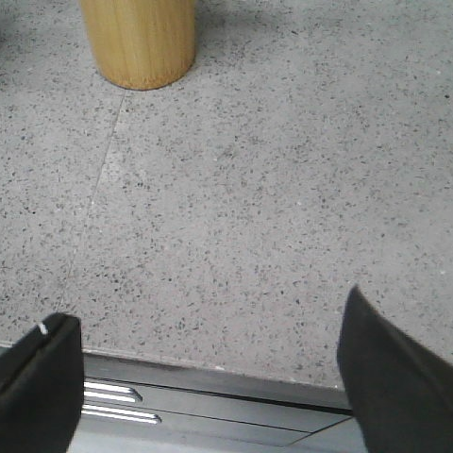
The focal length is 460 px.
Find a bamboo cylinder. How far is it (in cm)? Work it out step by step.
Position in the image: (142, 40)
Edges: (91, 44), (194, 44)
Size in the image = 194 - 91 = 103 px
Actual size ≈ 7.6 cm
Distance = focal length · actual size / size in the image = 460 · 7.6 / 103 = 33.9 cm
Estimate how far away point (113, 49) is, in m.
0.32
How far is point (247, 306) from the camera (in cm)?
26.9
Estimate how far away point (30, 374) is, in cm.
8.7
